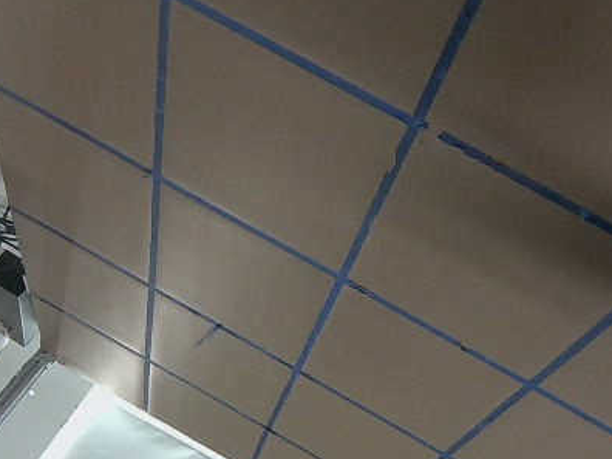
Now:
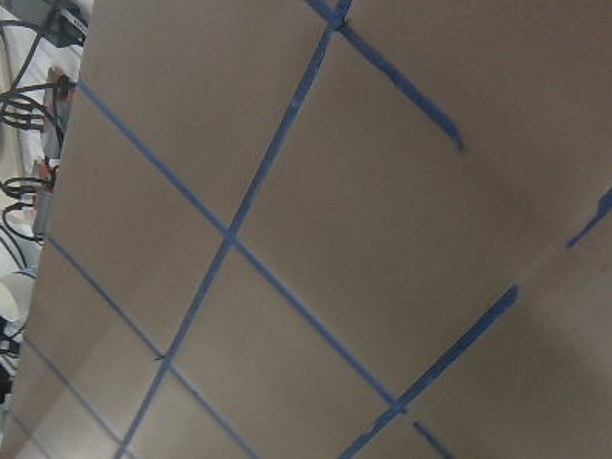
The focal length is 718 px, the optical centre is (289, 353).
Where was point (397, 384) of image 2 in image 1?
[408, 94]
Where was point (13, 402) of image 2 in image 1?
[31, 283]
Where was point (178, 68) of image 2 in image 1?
out of view
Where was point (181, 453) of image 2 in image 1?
[209, 271]
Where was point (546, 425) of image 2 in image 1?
[593, 72]
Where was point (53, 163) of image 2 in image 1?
out of view
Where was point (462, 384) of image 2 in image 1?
[482, 60]
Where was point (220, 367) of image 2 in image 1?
[212, 156]
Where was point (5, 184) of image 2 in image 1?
out of view
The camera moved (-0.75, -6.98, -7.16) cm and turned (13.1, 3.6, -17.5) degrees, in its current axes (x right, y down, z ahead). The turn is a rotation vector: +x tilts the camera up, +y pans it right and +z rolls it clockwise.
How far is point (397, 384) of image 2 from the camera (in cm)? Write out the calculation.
Same point in image 1: (408, 94)
Lens distortion: small
Without the rotation = (408, 94) rotated by (-13.1, -3.6, 17.5) degrees = (402, 305)
Disparity in y = 305 - 384 = -79 px
Pixels from centre = 305 - 353 = -48 px
Depth = (focal length × move down - pixels from centre × move ahead) / disparity = (718 × (-6.98) - (-48) × (-7.16)) / (-79) = (-5011.64 - 343.68) / (-79) = -5355.32 / (-79) = 67.8 cm
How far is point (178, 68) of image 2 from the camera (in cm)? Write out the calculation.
Same point in image 1: out of view, so can't triangulate
Estimated depth ≈ 65.0 cm
